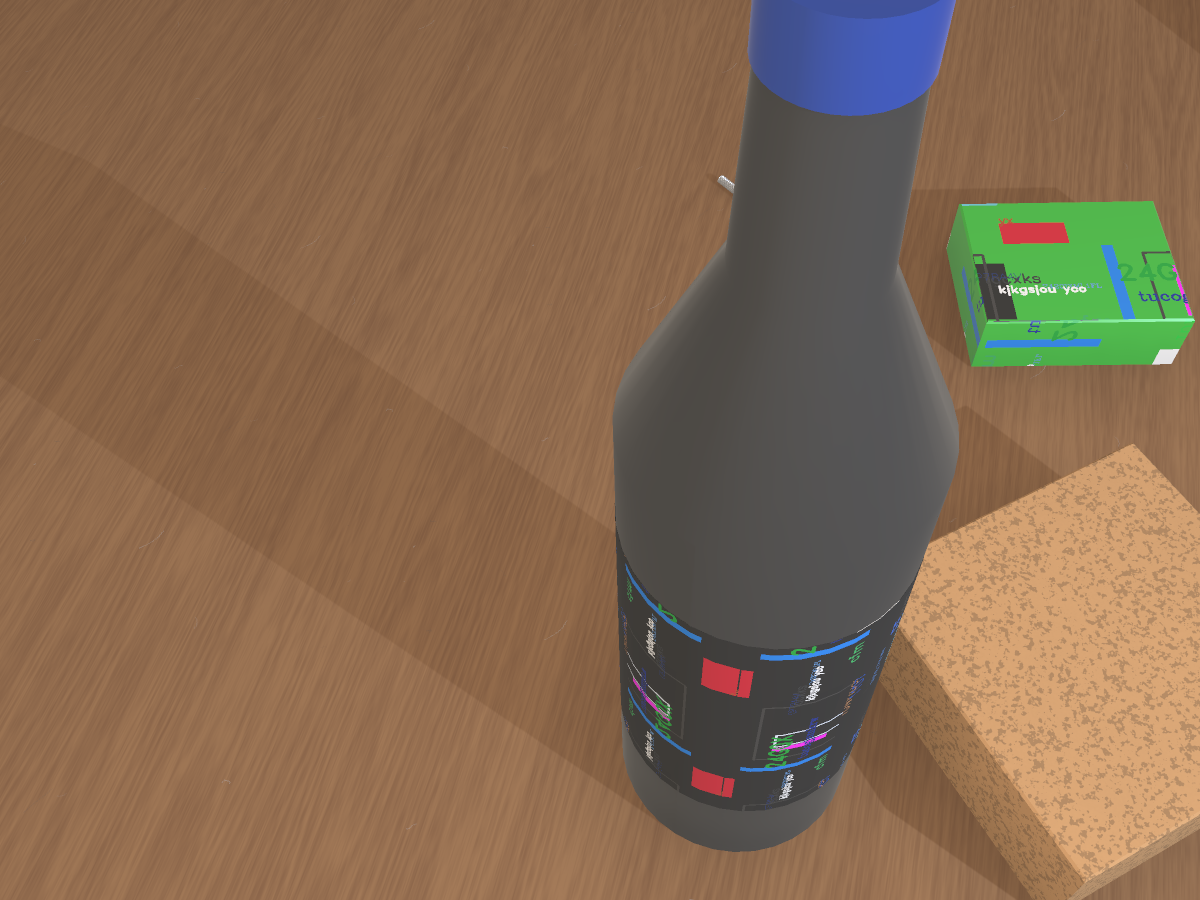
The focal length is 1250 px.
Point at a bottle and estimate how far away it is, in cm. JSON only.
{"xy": [784, 440], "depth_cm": 23.9}
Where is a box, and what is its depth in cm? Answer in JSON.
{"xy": [1067, 284], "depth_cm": 50.5}
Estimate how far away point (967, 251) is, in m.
0.52
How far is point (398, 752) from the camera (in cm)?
43.0
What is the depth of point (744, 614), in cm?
27.3
